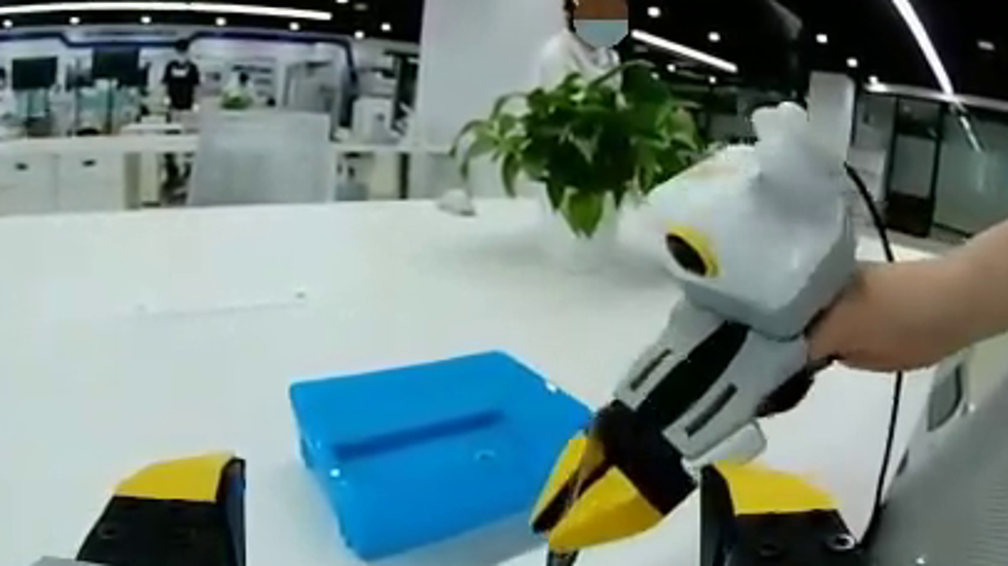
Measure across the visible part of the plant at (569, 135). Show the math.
Actual size ≈ 21.8 cm
Edge pixels: (537, 90), (618, 204)
Apparent size = √((618 − 537)² + (204 − 90)²) = 140 px
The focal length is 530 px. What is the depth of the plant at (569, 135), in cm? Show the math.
Depth = focal length × actual size ÷ apparent size = 530 × 21.8 ÷ 140 = 82.5 cm
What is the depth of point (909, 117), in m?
4.094
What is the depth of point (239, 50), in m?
4.532
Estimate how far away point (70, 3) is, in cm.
377.0
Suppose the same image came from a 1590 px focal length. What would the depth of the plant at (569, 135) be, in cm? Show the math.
Depth = focal length × actual size ÷ apparent size = 1590 × 21.8 ÷ 140 = 247.6 cm
